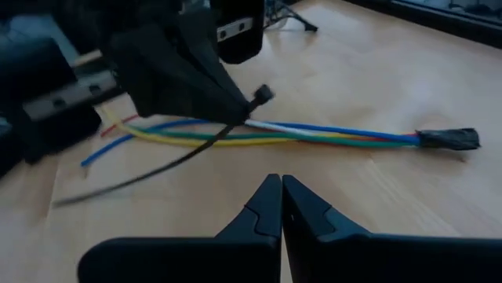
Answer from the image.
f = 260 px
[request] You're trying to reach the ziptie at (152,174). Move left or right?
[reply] Left.
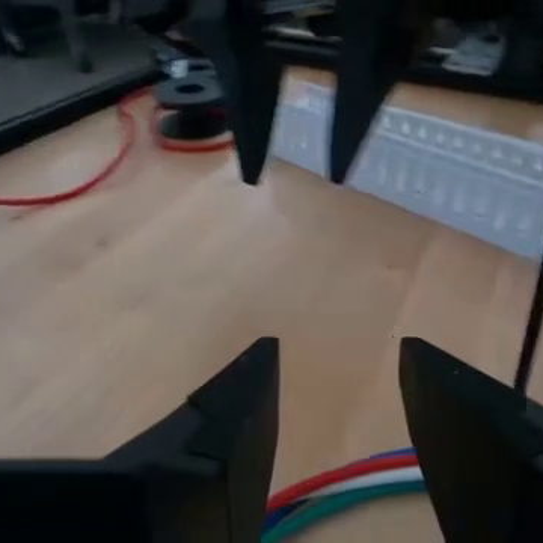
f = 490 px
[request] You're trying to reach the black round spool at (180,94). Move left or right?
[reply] Left.
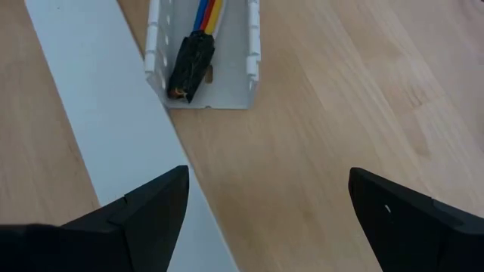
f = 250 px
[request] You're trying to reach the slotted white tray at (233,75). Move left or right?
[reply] Left.
